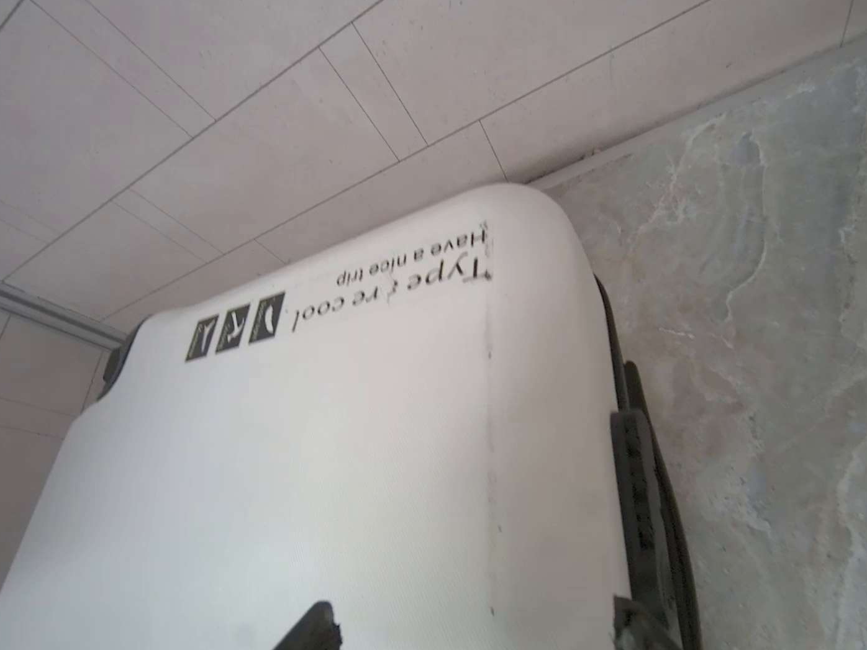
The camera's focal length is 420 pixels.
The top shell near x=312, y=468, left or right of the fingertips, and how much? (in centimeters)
6.4 cm to the left

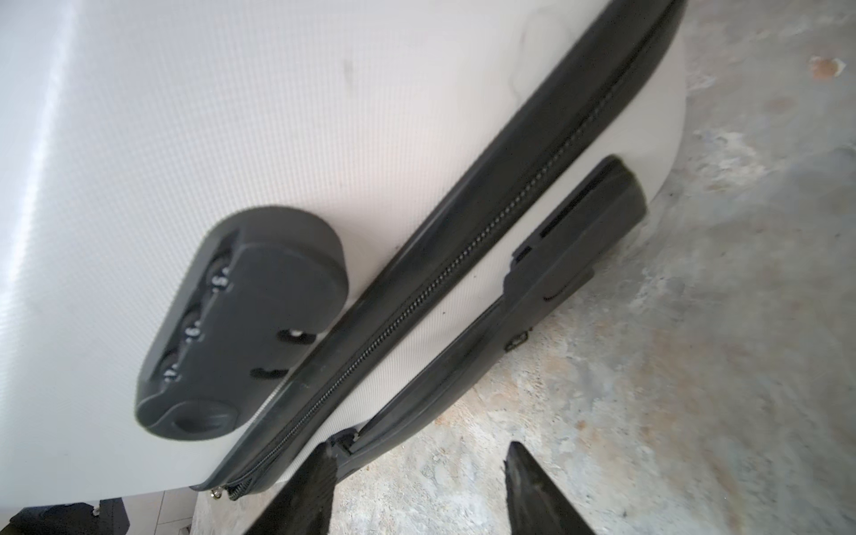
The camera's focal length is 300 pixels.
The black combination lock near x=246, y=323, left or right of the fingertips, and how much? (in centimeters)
3.8 cm to the left

